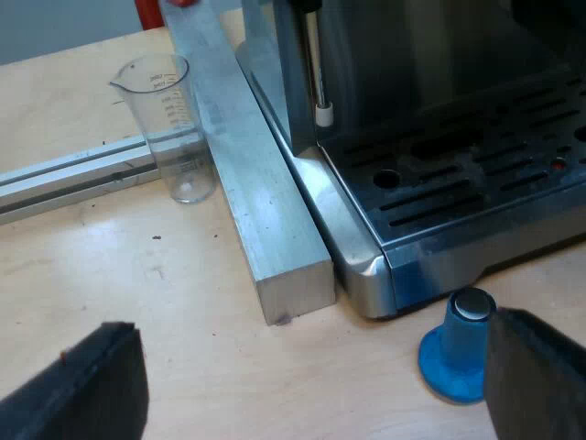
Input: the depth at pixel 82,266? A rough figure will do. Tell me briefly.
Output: The distance from the camera to pixel 82,266 is 0.44 m.
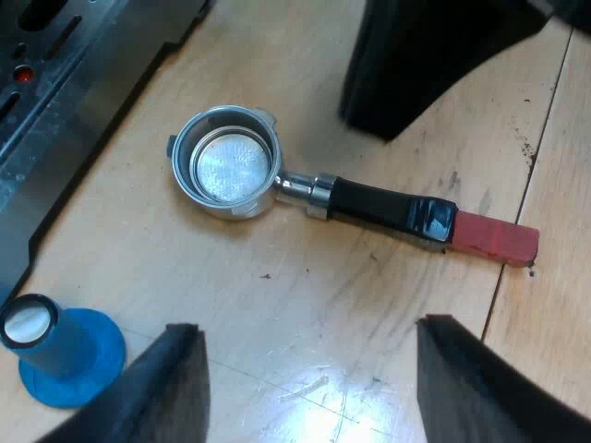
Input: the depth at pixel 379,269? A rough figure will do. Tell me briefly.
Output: The distance from the camera to pixel 379,269 is 0.32 m.
